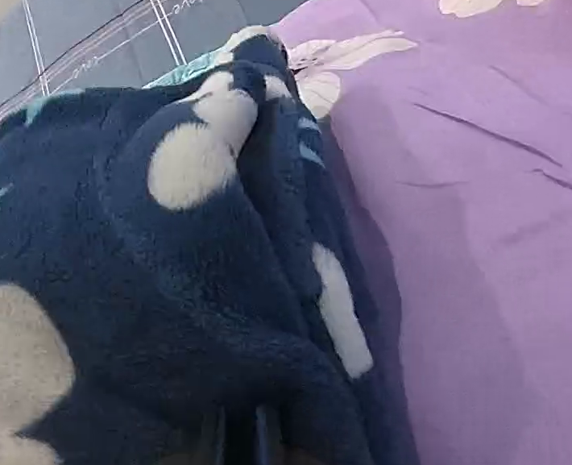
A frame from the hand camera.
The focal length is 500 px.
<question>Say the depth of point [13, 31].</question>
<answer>1.006 m.</answer>
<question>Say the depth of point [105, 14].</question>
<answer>0.934 m.</answer>
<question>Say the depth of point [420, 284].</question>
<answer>0.155 m.</answer>
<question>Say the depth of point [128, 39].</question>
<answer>0.919 m.</answer>
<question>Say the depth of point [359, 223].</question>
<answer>0.197 m.</answer>
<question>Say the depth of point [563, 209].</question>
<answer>0.138 m.</answer>
